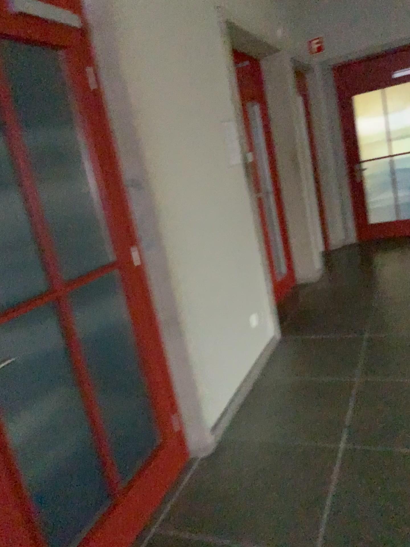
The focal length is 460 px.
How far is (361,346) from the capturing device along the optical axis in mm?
3250

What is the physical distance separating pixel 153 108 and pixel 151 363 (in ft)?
4.14

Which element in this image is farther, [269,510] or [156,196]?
[156,196]

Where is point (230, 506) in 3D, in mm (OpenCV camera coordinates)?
(115, 1031, 1978)

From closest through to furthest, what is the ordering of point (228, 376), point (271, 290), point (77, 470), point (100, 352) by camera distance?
point (77, 470) < point (100, 352) < point (228, 376) < point (271, 290)

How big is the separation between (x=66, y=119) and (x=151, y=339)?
1.08 meters

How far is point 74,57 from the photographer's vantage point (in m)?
1.84

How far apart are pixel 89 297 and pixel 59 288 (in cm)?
24

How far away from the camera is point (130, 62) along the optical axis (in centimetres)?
212

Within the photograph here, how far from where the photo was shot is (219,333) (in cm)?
278

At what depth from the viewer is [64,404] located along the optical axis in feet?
5.49

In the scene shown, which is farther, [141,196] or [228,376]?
[228,376]

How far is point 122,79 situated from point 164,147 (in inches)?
17.4

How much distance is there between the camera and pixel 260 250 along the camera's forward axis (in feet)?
11.8

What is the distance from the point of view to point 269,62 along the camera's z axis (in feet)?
15.0

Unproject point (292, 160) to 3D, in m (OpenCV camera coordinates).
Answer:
(0.94, -1.14, 4.87)

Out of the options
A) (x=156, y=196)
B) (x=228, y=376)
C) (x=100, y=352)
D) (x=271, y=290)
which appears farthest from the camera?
(x=271, y=290)

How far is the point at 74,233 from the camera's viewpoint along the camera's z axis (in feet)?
6.18

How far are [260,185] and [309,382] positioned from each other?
2356 mm

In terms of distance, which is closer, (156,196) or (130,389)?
(130,389)

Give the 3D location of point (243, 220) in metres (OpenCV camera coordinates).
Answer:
(0.29, -0.34, 3.32)

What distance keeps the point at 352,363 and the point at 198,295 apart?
3.94ft

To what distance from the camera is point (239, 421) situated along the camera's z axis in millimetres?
2646
